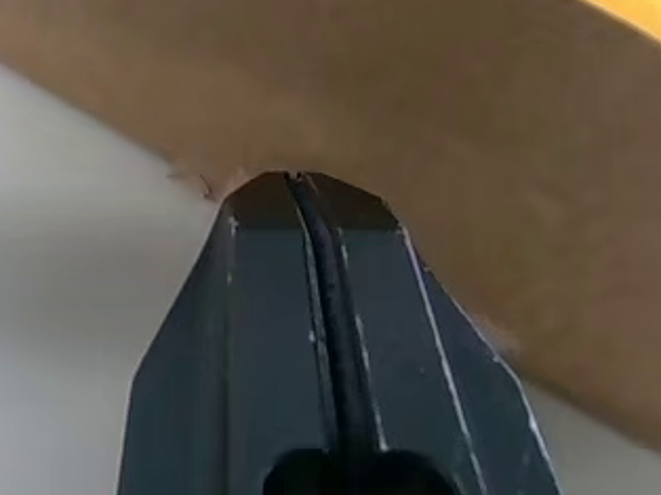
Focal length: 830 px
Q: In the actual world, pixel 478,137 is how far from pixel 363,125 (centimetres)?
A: 1.3 centimetres
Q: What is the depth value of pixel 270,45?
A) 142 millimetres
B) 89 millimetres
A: B) 89 millimetres
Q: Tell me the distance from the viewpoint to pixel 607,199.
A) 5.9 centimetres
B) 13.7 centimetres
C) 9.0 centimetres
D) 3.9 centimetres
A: C) 9.0 centimetres
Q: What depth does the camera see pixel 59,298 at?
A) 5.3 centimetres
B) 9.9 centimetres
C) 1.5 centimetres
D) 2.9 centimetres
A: B) 9.9 centimetres
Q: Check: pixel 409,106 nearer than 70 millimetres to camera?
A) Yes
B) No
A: B) No
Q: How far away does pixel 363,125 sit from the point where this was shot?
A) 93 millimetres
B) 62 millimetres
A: A) 93 millimetres
